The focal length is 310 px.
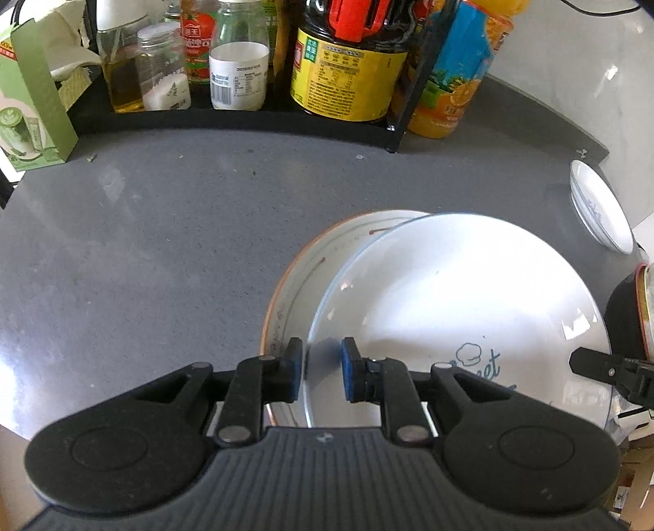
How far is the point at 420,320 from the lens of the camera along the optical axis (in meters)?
0.182

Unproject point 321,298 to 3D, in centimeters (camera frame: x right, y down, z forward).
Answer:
(0.0, 1.5, 16.9)

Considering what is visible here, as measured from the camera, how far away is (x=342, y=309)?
6.47 inches

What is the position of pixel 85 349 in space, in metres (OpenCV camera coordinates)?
(-0.167, 0.055, 0.161)

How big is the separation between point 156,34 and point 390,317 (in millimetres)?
295

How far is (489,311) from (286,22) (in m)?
0.296

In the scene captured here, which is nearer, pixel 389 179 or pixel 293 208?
pixel 293 208

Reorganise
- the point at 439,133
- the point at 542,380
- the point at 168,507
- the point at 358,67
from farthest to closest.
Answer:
the point at 439,133 → the point at 358,67 → the point at 542,380 → the point at 168,507

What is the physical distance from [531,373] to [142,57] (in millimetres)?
407

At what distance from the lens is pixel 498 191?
0.978ft

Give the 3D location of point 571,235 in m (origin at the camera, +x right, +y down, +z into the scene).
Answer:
(0.334, -0.049, 0.303)

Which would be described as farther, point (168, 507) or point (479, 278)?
point (479, 278)

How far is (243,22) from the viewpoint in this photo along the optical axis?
7.47 inches

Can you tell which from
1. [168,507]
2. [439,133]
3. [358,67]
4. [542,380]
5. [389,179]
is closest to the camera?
[168,507]

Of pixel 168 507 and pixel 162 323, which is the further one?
pixel 162 323

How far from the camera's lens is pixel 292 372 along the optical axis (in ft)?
0.337

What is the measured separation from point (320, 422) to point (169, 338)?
4.46 inches

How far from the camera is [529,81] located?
1.169 ft

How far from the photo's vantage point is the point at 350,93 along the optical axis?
0.744 feet

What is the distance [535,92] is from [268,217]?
0.530 m

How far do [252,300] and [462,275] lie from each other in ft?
0.465

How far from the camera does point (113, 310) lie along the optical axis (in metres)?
0.178

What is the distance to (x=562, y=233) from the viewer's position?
0.981 ft
